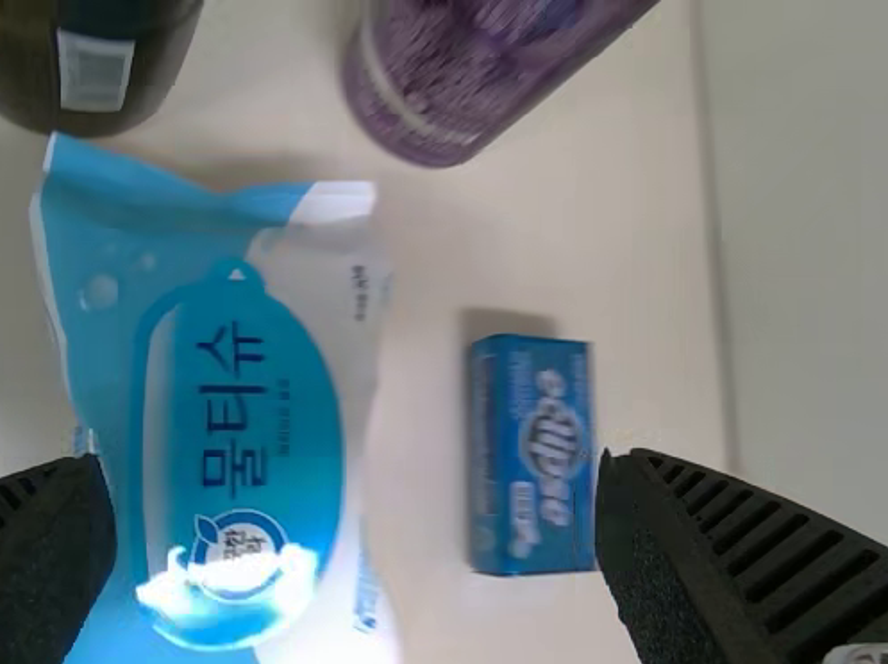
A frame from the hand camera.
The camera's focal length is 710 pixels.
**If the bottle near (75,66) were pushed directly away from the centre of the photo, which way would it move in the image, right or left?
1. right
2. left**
2

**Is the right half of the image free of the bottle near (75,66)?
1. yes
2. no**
1

